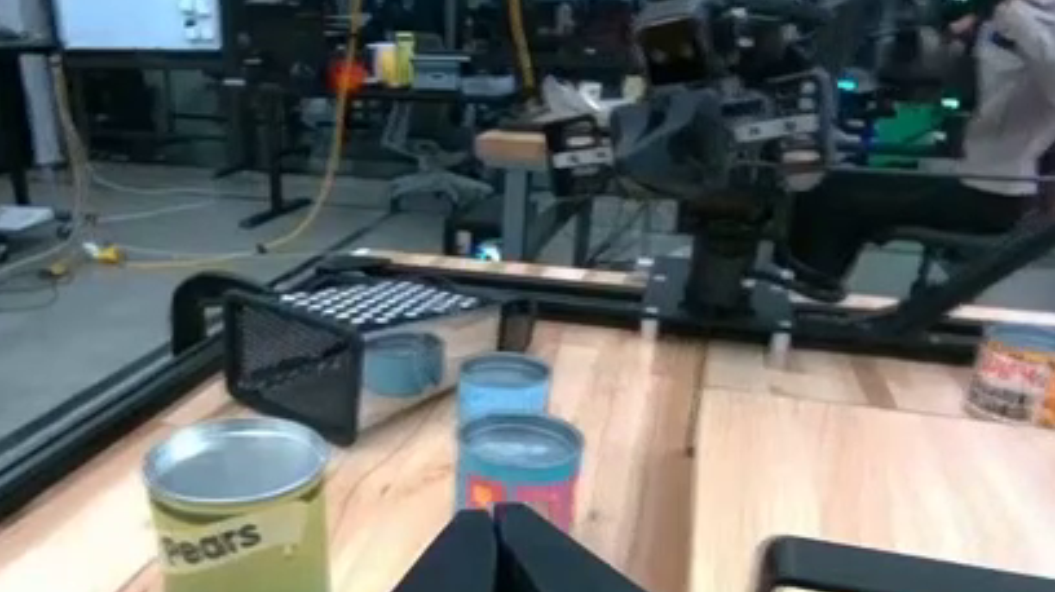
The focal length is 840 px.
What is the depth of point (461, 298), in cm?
63.6
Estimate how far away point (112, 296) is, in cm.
362.7
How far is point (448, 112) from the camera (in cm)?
386.2
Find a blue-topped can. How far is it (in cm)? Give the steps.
Position in the image: (502, 378)
Edge pixels: (458, 390), (548, 378)
Apparent size = √((548 - 458)² + (390 - 378)²) = 91 px
True size ≈ 5.3 cm
Distance = focal length × true size / apparent size = 840 × 5.3 / 91 = 48.9 cm
